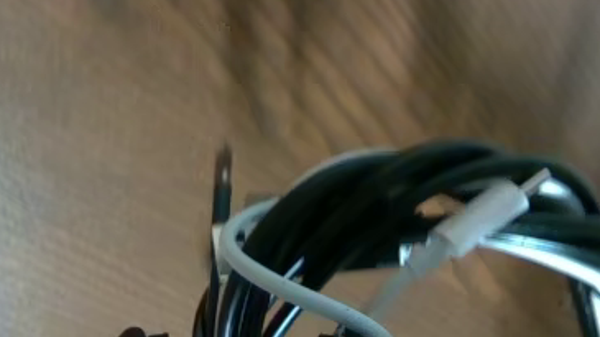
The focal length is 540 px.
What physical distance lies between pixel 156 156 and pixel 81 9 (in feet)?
0.209

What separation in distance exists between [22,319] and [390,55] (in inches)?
7.92

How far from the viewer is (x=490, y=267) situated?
14.20 inches

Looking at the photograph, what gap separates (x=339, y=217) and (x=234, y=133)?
13.2 cm

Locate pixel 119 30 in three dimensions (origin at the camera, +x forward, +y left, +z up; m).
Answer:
(0.191, 0.067, 0.051)

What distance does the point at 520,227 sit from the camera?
0.361 feet

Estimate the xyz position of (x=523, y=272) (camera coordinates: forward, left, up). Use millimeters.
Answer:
(382, -152, -71)

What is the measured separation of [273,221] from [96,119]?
11.8 cm

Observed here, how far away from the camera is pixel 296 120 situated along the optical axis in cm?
24.5

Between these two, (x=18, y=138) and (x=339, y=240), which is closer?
(x=339, y=240)

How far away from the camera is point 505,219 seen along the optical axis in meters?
0.106

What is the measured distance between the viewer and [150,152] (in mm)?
211

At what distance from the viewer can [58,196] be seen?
7.73 inches

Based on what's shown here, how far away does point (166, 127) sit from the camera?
0.212 metres

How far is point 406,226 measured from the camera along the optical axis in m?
0.110

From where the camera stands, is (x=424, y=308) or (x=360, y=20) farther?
(x=424, y=308)

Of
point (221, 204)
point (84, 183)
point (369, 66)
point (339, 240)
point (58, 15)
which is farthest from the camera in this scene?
point (369, 66)

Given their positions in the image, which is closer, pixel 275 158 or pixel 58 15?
pixel 58 15

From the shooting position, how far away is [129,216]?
8.45 inches

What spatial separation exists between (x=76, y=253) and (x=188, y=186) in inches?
2.09

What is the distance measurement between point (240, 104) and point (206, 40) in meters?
0.031

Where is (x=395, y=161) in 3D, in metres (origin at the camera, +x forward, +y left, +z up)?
(0.109, -0.019, 0.001)

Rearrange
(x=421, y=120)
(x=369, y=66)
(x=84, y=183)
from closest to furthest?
1. (x=84, y=183)
2. (x=369, y=66)
3. (x=421, y=120)
